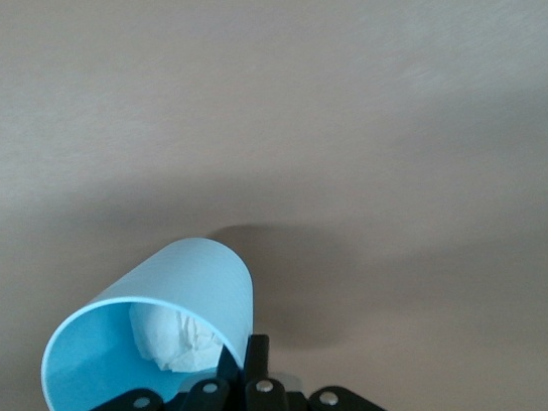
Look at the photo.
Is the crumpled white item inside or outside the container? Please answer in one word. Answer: Inside
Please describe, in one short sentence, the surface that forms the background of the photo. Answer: The background is a plain, greyish-beige surface with soft shadows on it.
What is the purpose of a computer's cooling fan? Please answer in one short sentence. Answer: A cooling fan moves air through the computer to carry heat away from its components.
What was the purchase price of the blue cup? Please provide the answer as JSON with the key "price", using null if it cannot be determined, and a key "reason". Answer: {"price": null, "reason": "The purchase price cannot be determined from the photo."}
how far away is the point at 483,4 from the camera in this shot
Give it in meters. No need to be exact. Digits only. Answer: 0.18
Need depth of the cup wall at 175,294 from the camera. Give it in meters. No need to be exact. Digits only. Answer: 0.13
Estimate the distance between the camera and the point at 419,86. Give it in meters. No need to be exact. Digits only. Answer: 0.19
